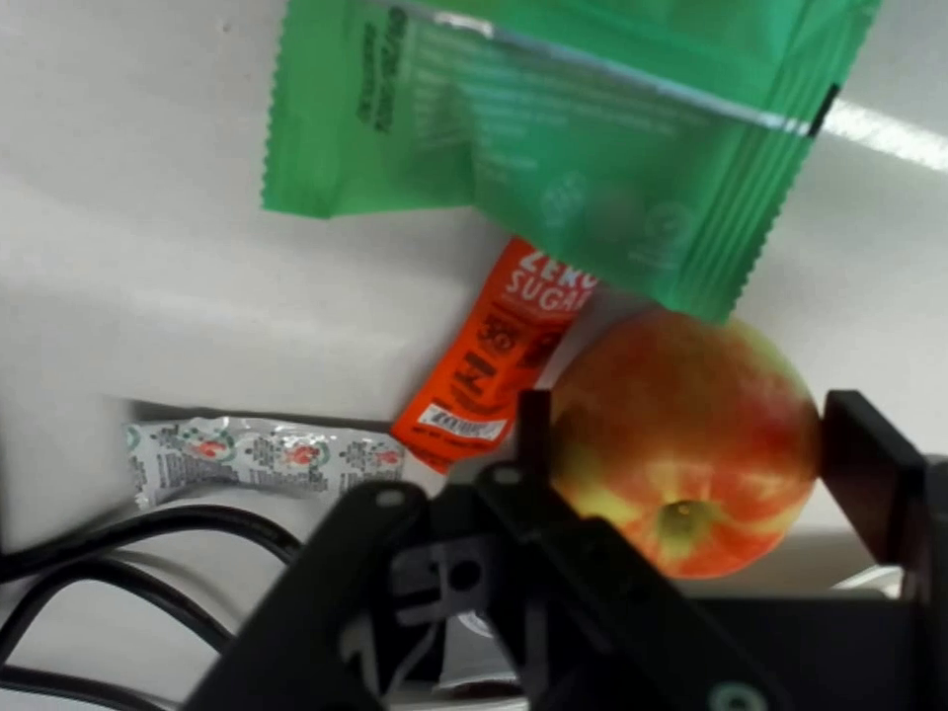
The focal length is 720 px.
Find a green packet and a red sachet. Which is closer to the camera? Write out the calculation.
Green packet: at (547, 129), depth ≈ 12.3 cm
Red sachet: at (493, 356), depth ≈ 18.0 cm
Depths: 12.3 < 18.0
Closer to the camera: green packet
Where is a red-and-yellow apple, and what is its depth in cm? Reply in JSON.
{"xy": [685, 395], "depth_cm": 14.9}
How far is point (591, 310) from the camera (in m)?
0.188
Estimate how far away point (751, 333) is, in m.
0.166
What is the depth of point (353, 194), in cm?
13.5
